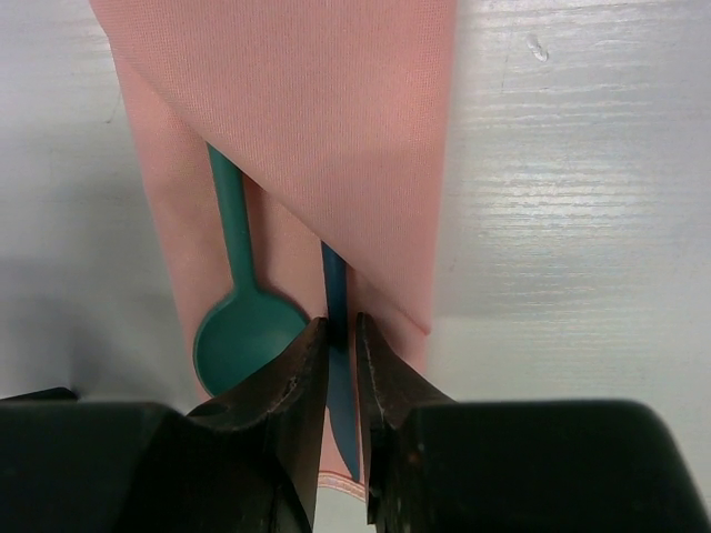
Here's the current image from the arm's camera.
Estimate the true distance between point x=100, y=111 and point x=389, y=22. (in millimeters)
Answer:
91 millimeters
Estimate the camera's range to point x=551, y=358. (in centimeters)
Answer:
16 centimeters
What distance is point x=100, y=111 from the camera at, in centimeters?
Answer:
13 centimeters
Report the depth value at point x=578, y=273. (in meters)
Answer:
0.14 meters
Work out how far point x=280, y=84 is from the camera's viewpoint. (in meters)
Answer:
0.11 meters
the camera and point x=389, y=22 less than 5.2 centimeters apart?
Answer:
no
